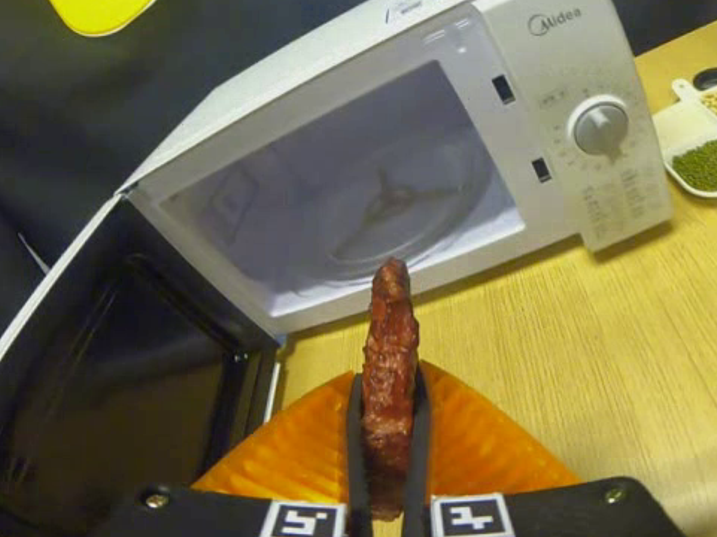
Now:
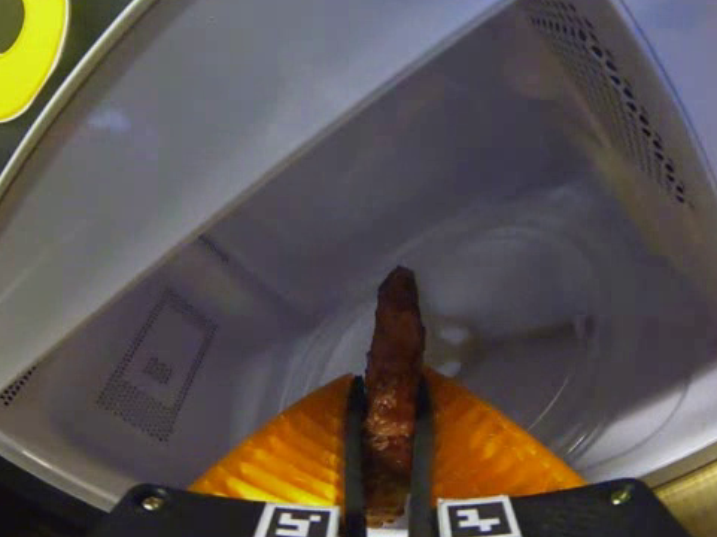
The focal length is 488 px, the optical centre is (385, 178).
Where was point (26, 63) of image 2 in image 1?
out of view
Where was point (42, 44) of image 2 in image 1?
out of view
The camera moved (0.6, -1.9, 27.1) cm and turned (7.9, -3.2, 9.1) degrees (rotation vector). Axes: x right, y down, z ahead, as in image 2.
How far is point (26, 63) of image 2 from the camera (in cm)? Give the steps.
In image 1: out of view, so can't triangulate
Depth by eye: about 44.5 cm
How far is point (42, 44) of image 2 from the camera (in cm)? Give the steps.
In image 1: out of view, so can't triangulate
Depth by eye: about 43.8 cm
